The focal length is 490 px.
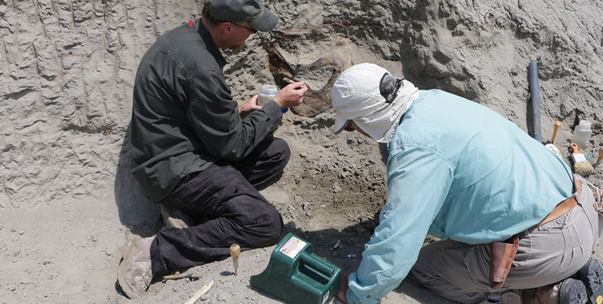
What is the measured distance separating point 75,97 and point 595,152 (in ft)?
12.4

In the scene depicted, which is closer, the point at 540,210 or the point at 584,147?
the point at 540,210

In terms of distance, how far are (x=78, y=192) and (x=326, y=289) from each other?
6.46 ft

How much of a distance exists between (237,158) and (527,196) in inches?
66.0

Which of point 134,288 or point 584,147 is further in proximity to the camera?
point 584,147

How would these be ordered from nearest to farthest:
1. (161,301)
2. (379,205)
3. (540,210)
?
(540,210)
(161,301)
(379,205)

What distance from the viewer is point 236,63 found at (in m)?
3.92

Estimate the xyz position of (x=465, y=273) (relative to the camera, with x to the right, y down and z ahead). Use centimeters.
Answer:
(84, 63, 256)

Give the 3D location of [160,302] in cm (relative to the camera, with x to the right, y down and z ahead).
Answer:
(-78, 83, 272)

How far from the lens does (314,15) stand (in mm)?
4194

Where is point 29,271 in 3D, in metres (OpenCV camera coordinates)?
(-1.66, 0.73, 2.99)

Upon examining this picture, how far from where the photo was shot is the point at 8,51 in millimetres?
3004

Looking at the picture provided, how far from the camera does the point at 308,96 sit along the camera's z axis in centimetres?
423

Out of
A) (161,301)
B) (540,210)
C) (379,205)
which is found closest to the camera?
(540,210)

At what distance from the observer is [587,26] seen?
167 inches

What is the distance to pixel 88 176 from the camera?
340 centimetres

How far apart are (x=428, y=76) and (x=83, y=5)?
8.58ft

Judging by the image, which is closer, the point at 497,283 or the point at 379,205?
the point at 497,283

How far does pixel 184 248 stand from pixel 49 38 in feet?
5.13

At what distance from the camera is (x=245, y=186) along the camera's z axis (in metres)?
3.19

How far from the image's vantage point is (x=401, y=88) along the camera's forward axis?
236 centimetres

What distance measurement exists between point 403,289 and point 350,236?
2.30 ft

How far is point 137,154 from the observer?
309 centimetres
